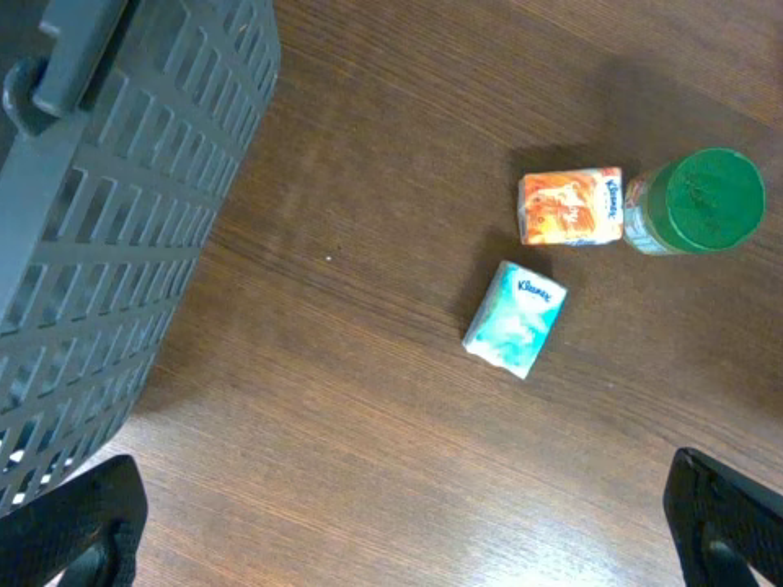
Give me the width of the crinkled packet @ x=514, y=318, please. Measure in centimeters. 5.3 cm.
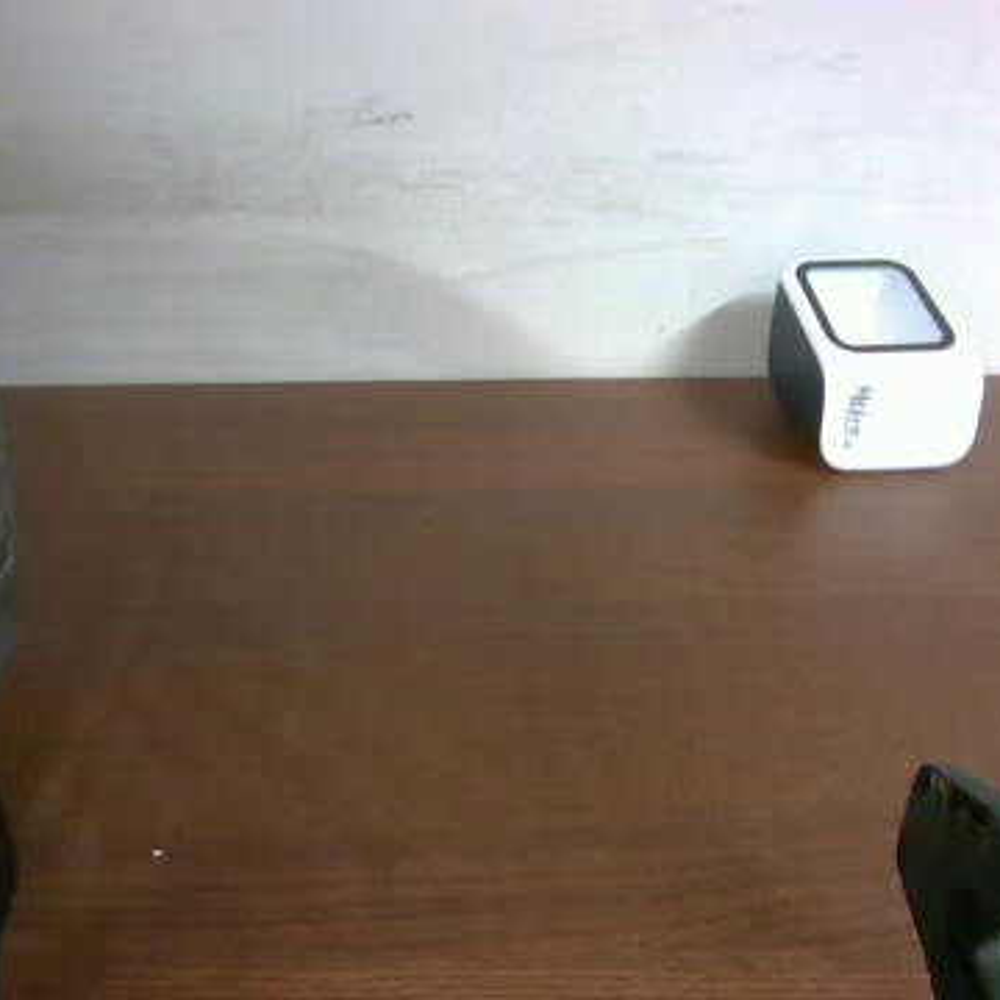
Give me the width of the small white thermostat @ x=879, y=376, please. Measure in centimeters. 12.1 cm.
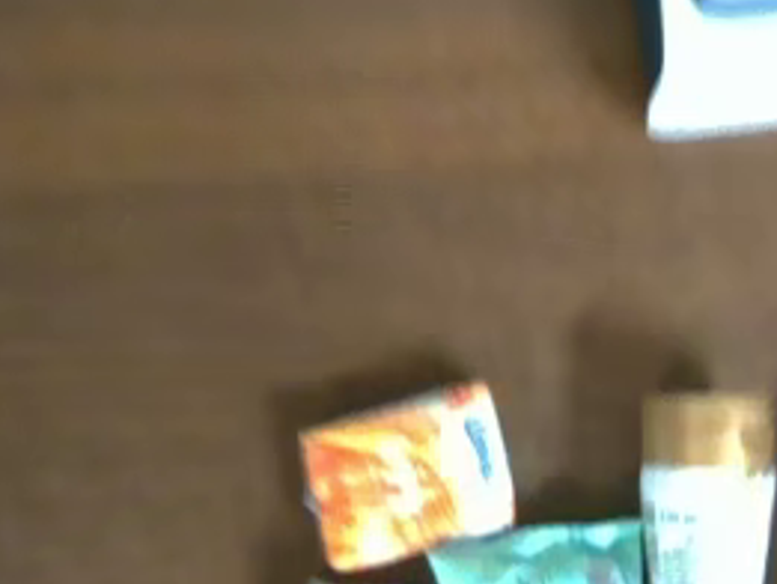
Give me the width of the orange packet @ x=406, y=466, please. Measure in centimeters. 5.4 cm.
